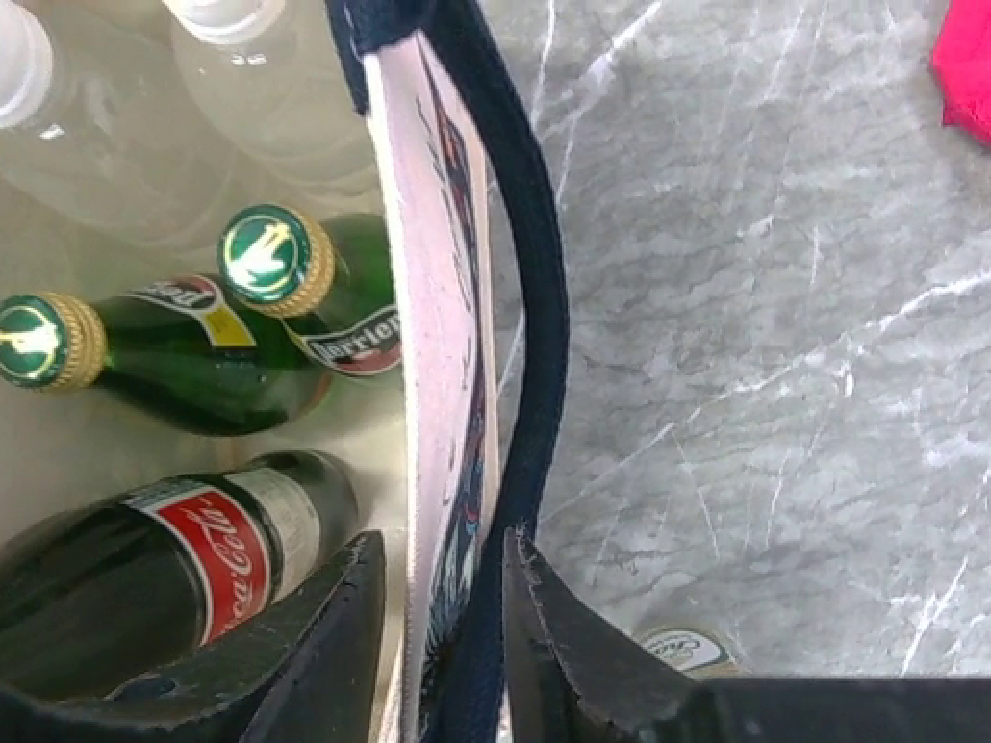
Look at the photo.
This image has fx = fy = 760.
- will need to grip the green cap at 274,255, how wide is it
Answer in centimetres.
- Best guess: 3 cm.
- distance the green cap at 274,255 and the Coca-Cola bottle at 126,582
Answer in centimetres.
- Just about 10 cm.
